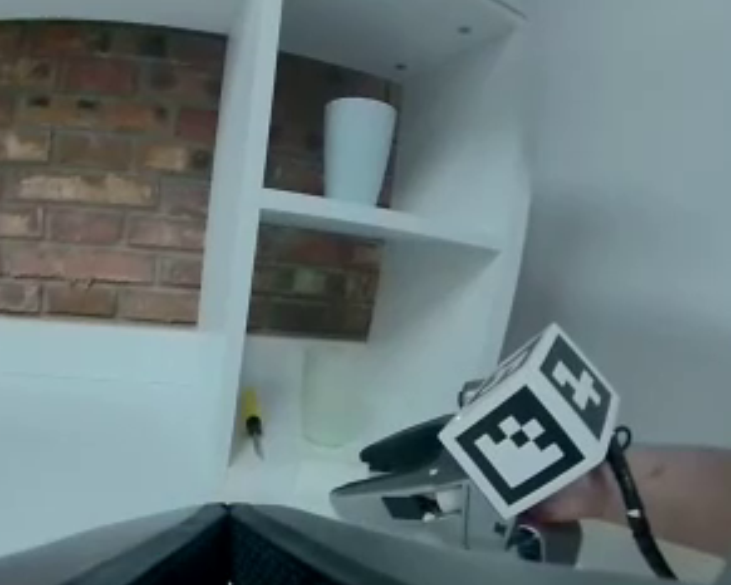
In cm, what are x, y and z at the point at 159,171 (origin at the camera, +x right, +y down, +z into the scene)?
(-29.6, -19.0, 49.8)

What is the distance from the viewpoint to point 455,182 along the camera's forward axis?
1.570ft

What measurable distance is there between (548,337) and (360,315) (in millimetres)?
492

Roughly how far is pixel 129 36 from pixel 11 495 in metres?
0.623

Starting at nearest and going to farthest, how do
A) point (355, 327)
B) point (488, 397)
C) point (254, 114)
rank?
point (488, 397) < point (254, 114) < point (355, 327)

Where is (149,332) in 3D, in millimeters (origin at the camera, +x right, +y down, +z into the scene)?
(-288, 53, 452)

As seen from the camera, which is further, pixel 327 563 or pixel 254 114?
pixel 254 114

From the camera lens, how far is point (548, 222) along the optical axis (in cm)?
74.9

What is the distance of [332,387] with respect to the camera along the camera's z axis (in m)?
0.390

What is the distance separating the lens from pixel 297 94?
584mm

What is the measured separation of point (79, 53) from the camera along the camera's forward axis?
40.6 cm

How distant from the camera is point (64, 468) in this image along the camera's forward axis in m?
0.232

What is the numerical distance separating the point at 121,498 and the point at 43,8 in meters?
0.585

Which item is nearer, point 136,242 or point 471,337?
point 471,337

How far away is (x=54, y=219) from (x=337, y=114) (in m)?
0.429

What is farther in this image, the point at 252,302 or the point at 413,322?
the point at 252,302

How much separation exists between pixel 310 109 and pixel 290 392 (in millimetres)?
452

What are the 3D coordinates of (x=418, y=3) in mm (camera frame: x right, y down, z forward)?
(73, -298, 364)

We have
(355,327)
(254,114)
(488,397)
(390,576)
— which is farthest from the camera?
(355,327)

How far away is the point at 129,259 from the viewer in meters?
0.495

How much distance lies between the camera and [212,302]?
367 mm

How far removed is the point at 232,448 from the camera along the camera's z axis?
340 millimetres

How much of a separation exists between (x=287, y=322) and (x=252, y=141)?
41.4 cm
